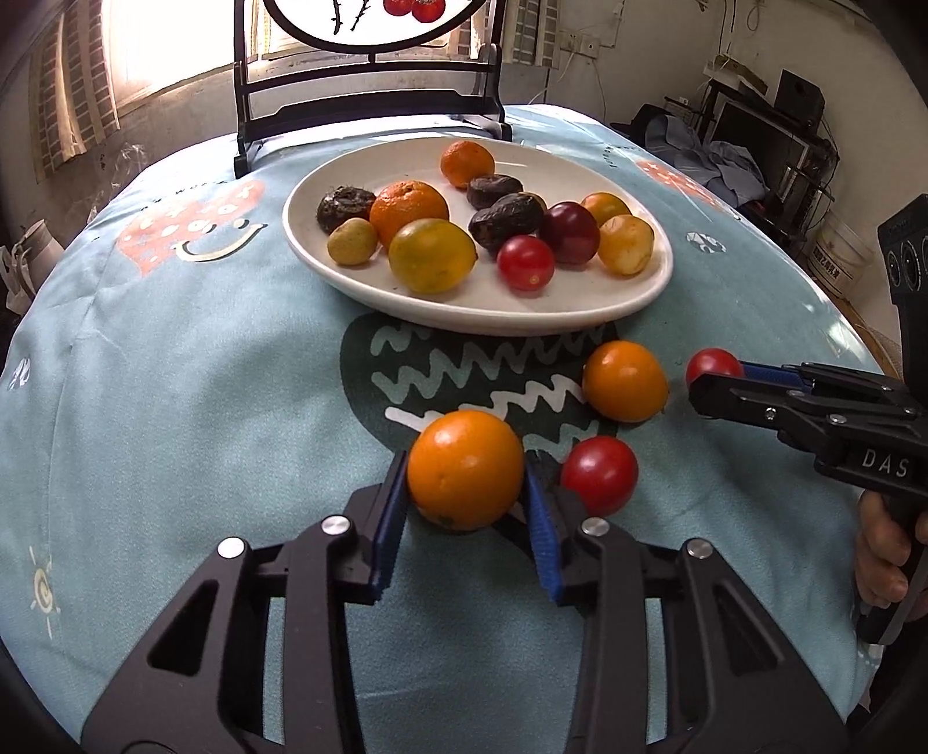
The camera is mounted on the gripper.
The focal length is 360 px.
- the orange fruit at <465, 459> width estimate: 35 millimetres
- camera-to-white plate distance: 190 millimetres
